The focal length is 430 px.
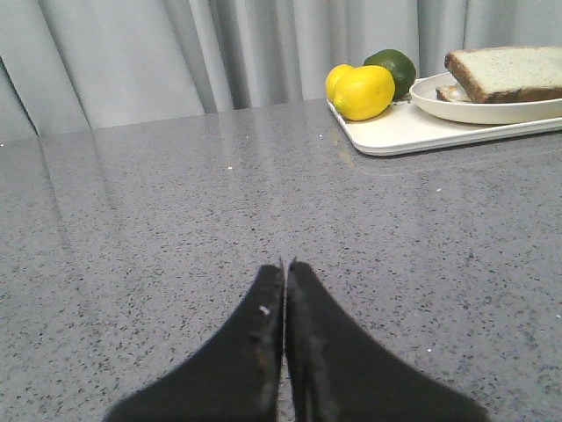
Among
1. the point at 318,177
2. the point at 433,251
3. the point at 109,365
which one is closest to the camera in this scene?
the point at 109,365

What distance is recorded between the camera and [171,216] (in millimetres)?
362

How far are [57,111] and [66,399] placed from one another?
1.825 ft

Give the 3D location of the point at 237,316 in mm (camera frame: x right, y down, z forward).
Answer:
(-9, 26, 91)

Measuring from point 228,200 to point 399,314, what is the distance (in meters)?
0.198

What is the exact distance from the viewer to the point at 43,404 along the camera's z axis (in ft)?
0.656

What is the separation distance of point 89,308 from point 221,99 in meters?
0.470

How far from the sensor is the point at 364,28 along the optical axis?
2.138 feet

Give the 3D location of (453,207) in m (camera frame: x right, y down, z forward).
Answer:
(0.121, 0.011, 0.306)

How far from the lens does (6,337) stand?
0.250 meters

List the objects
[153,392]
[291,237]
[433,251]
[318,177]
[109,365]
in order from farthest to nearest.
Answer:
[318,177]
[291,237]
[433,251]
[109,365]
[153,392]

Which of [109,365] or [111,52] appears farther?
[111,52]

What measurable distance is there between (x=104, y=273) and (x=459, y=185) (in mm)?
268

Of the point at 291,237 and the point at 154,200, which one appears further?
the point at 154,200

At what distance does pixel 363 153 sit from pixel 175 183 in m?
0.192

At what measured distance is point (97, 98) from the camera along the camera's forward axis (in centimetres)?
65.6

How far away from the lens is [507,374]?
0.582ft

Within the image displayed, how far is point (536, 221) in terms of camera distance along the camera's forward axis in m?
0.274

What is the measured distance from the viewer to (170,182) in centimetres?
43.8

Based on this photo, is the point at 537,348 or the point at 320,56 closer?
the point at 537,348

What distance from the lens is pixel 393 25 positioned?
0.636 m

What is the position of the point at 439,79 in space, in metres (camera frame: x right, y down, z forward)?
(0.217, -0.153, 0.594)

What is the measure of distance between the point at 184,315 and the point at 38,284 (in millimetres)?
125
